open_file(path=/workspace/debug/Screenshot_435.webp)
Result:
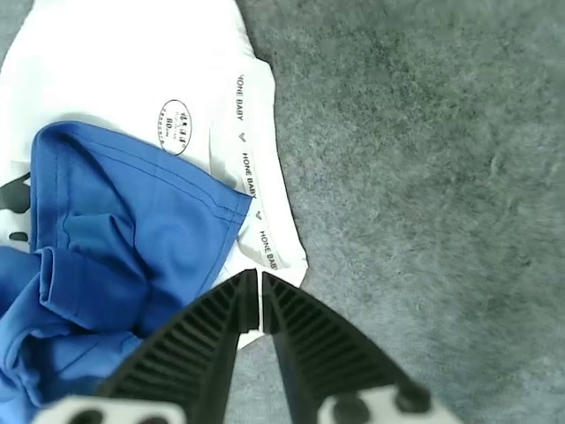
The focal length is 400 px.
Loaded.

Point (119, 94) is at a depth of 241 mm.
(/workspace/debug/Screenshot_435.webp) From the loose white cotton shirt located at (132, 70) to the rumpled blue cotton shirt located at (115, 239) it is 102 mm.
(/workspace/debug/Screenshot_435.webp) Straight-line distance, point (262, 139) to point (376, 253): 99 mm.
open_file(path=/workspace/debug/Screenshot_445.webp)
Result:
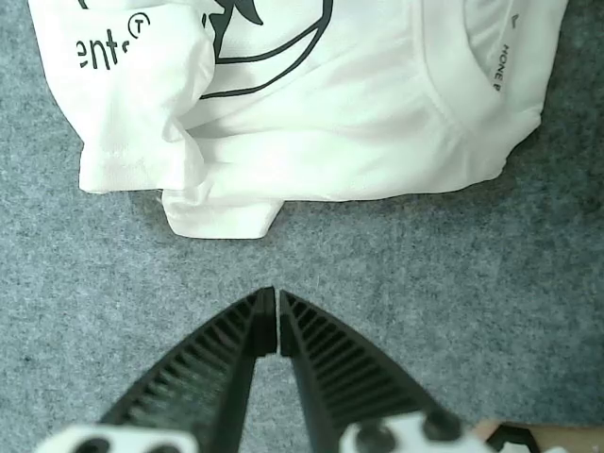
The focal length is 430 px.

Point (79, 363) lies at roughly 264 mm from the camera.
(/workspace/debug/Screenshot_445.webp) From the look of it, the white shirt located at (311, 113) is 195 mm from the camera.
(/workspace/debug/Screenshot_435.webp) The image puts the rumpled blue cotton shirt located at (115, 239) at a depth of 245 mm.
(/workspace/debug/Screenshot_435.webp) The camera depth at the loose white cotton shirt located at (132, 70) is 236 mm.
